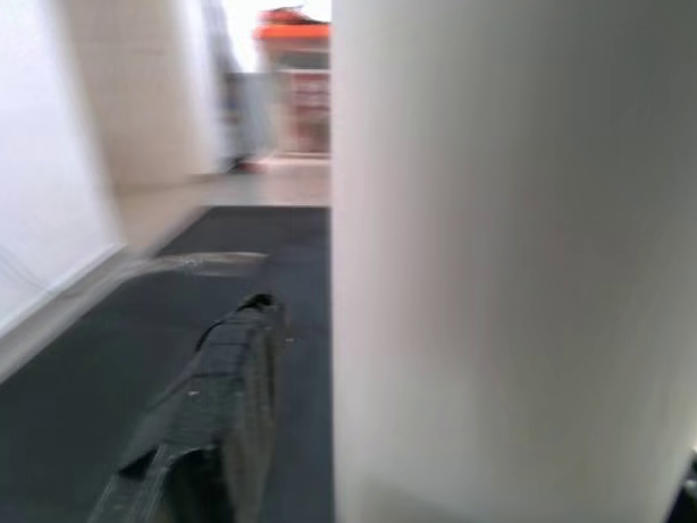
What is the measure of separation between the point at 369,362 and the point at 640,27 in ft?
0.16

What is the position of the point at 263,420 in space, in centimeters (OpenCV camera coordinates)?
(-1.4, 2.6, 7.5)

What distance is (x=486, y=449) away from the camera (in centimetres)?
6.2

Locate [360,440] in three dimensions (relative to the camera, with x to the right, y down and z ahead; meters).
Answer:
(0.002, 0.027, 0.069)

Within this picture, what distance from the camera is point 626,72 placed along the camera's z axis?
0.05 metres

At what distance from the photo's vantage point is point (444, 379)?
0.06 metres

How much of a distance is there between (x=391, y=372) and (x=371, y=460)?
0.02m

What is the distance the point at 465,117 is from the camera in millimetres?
51

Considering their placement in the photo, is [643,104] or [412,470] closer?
[643,104]

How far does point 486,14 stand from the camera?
47 mm

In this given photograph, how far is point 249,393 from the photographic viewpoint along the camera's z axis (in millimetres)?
71

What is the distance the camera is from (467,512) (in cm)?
6.6

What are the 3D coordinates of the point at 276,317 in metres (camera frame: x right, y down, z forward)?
(-0.015, 0.011, 0.093)

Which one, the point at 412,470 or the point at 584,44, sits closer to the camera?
the point at 584,44

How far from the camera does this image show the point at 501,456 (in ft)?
0.20

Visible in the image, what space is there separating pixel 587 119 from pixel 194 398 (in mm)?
62

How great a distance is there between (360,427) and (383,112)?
1.77 inches

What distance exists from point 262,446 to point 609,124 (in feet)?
0.22

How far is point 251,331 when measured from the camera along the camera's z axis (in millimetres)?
82
